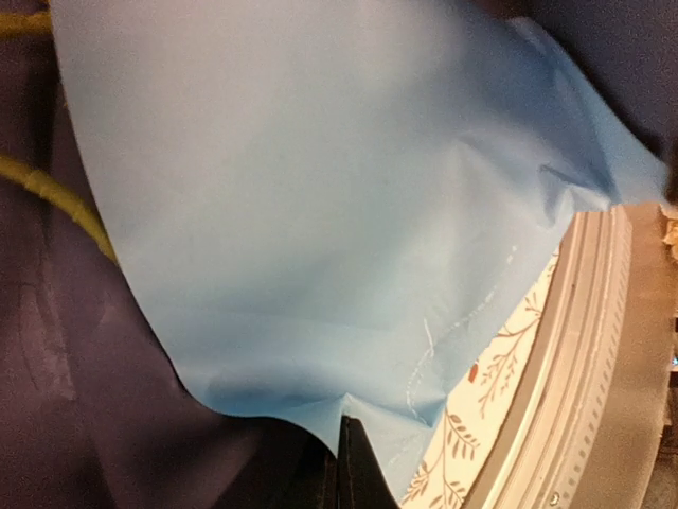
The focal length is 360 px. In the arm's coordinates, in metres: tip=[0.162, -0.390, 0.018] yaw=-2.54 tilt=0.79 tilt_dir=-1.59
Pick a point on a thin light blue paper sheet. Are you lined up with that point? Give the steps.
Thin light blue paper sheet: pixel (337, 186)
Where the gripper would land if lowered straight down: (317, 421)
Offset right in the picture ≈ -0.004 m
Offset up in the picture ≈ 0.068 m
Picture right, in the arm's axes = (cos(yaw), sin(yaw)) = (cos(-2.54), sin(-2.54)) = (-0.824, -0.566)
Picture up, in the arm's axes = (-sin(yaw), cos(yaw)) = (0.566, -0.824)
Move = offset right × picture right + offset up × picture up = -0.004 × (-0.824, -0.566) + 0.068 × (0.566, -0.824) = (0.042, -0.054) m
Goal = tip + move = (0.162, -0.390) + (0.042, -0.054) = (0.204, -0.444) m
Length of the move = √(0.042² + (-0.054)²) = 0.068 m
Lined up (within 0.02 m)? 0.068 ≥ 0.02, so no
